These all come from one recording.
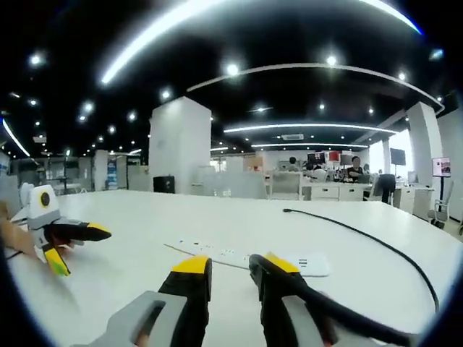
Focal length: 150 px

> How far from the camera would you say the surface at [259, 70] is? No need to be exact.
Its depth is about 200 cm.
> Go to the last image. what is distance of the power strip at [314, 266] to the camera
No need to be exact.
I'd say 19 cm.
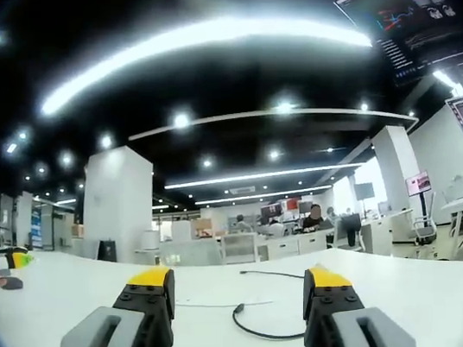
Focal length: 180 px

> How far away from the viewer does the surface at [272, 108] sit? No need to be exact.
Roughly 309 cm from the viewpoint.
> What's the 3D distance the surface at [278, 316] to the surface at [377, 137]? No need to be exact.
Around 462 cm.
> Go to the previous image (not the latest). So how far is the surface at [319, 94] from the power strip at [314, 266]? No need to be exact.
~408 cm
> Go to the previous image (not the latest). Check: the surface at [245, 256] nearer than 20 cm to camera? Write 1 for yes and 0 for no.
0
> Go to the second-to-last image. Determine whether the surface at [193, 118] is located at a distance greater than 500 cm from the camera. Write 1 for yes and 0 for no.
0
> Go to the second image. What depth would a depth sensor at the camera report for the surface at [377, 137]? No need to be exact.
Its depth is about 326 cm.
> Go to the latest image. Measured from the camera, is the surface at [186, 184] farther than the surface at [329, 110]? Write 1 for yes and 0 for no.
1
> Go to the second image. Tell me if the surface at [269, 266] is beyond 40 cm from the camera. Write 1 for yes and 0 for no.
1
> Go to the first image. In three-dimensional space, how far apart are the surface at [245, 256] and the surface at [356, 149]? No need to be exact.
Around 732 cm, point to point.
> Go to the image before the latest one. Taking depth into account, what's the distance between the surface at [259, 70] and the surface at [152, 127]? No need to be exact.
It comes to 253 cm.
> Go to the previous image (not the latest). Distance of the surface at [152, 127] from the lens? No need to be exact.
Close to 294 cm.
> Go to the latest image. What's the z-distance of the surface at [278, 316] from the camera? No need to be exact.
The camera is 29 cm from the surface at [278, 316].
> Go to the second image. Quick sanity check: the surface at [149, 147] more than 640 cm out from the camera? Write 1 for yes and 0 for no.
0
